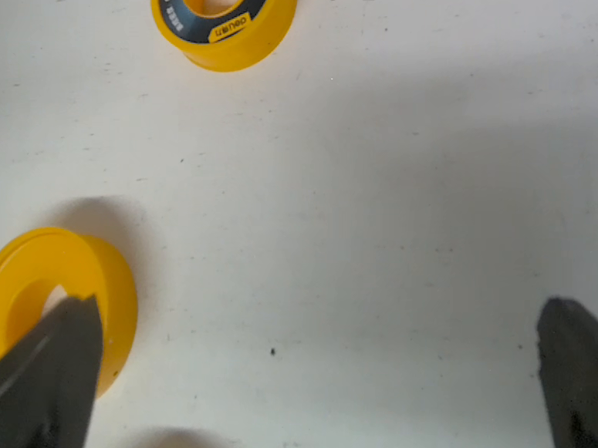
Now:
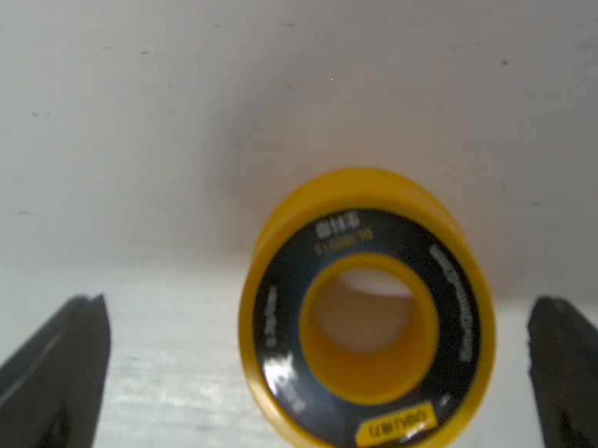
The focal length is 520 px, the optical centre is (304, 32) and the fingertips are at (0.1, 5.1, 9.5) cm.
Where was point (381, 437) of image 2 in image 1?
[222, 35]
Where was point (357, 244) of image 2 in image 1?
out of view
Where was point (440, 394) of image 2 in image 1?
[253, 6]
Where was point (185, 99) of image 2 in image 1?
out of view
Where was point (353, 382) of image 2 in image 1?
[210, 11]
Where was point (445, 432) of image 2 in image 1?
[255, 24]
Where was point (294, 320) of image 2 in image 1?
out of view
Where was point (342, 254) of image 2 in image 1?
out of view
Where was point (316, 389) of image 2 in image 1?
[189, 15]
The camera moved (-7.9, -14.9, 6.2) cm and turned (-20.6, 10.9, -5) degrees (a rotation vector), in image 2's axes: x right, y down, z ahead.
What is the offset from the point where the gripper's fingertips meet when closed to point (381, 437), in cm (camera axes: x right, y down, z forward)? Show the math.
Same point in image 1: (222, 35)
Lens distortion: small
With the camera's turn undone = (222, 35) rotated by (20.6, -10.9, 5) degrees = (114, -179)
Shift in y = -179 - 437 = -616 px
Pixels from centre = -179 - 32 = -211 px
Depth = (focal length * move down - pixels from centre * move ahead) / shift = (520 * (-14.9) - (-211) * 6.2) / (-616) = (-7748 - (-1308.2)) / (-616) = -6439.8 / (-616) = 10.5 cm
Right of the camera ~ 1.5 cm
Down from the camera ~ 7.7 cm
From the fingertips = (right, down, depth) - fingertips = (1.5, 7.7, 10.5) - (0.1, 5.1, 9.5) = (1.4, 2.6, 1.0) cm
Would closing now pinch that exact spot? no
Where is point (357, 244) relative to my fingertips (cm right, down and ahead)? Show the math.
Same point in image 1: out of view, so can't triangulate
Estimated depth ~ 11.1 cm
Right of the camera ~ 1.1 cm
Down from the camera ~ 4.2 cm
From the fingertips = (right, down, depth) - fingertips = (1.1, 4.2, 11.1) - (0.1, 5.1, 9.5) = (1.0, -0.9, 1.6) cm
Would closing now pinch that exact spot? no
